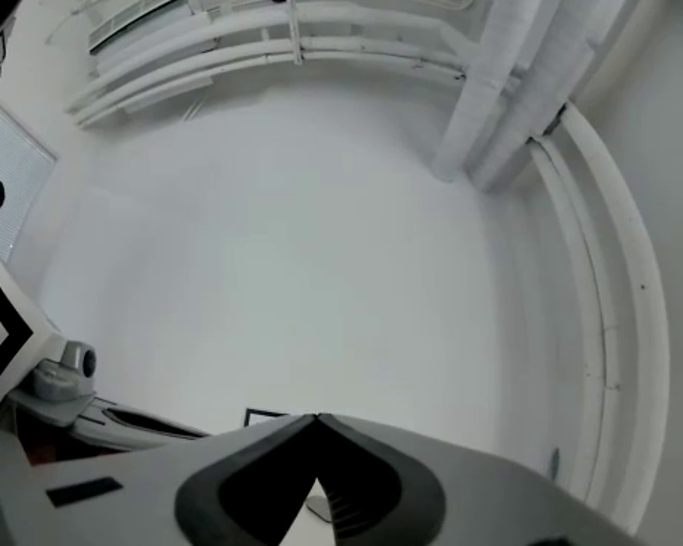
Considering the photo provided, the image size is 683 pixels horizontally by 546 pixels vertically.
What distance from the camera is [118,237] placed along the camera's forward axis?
0.87 m

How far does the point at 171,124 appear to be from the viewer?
125.7 centimetres

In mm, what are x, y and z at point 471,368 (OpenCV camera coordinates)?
(473, 325, 691)

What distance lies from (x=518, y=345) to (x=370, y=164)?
3.295ft

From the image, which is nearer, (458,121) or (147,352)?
(147,352)

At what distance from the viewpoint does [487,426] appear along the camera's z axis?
610 mm

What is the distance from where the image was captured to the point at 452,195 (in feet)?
3.21

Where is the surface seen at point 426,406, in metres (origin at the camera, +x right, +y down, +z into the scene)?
(0.294, 0.437, 0.640)

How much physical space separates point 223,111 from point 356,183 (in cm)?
115.3

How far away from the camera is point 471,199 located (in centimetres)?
97.9

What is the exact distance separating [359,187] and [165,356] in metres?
1.07

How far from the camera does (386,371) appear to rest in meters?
0.68

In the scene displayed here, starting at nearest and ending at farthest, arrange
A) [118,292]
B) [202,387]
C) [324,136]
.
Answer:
[202,387]
[118,292]
[324,136]

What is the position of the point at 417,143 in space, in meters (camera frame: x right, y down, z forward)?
(0.405, -0.693, 1.107)

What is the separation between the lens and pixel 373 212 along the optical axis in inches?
36.14

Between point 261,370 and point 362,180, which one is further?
point 362,180

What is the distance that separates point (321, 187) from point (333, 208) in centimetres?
12.6

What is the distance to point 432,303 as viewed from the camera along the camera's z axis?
77.8cm

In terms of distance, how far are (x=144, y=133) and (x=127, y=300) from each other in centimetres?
146.9

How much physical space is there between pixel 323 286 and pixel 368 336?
23.8 cm

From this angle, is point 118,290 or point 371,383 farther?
point 118,290

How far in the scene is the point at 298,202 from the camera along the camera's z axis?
3.051ft

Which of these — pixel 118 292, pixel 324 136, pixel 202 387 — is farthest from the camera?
pixel 324 136
